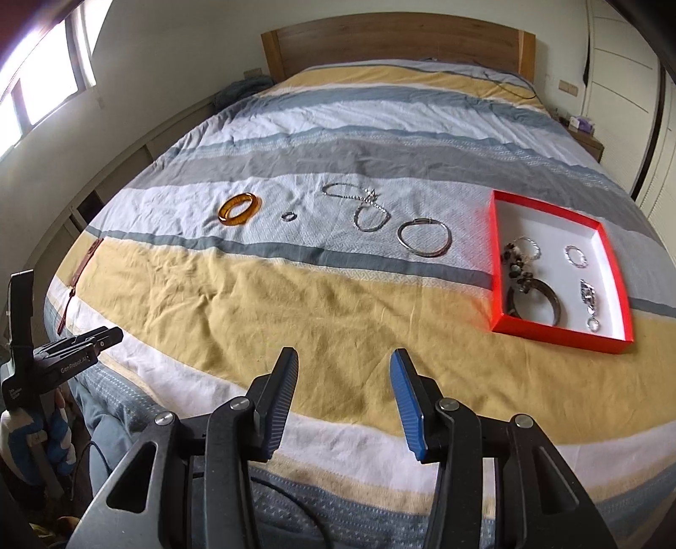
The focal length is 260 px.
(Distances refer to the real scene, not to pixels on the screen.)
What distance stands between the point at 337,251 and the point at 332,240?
20mm

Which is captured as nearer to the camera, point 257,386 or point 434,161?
point 257,386

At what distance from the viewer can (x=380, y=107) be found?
0.70 m

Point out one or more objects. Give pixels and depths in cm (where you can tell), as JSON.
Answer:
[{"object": "red box", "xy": [497, 262], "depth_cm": 24.9}, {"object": "amber bangle", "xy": [240, 208]}, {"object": "small ring", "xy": [288, 216]}, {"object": "tassel", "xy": [86, 258]}, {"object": "silver bangle", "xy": [423, 237]}, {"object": "black cable", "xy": [529, 98]}]

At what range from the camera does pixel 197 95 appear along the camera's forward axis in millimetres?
1283

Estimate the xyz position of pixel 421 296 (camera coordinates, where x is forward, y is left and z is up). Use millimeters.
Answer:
(273, -83, -9)

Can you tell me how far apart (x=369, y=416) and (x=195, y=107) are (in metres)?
2.12

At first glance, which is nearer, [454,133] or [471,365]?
[471,365]

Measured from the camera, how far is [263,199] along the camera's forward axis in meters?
0.42

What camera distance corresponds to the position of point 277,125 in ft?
2.29

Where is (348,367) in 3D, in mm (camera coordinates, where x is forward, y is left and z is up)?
(233, -5, -73)

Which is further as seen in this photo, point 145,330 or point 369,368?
point 145,330

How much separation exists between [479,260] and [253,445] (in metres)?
0.31

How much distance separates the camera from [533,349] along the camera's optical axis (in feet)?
0.69

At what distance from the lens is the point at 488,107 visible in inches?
28.33

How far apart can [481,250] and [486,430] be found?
0.920 ft

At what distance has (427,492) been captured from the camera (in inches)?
5.90

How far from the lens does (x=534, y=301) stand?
24.5 cm
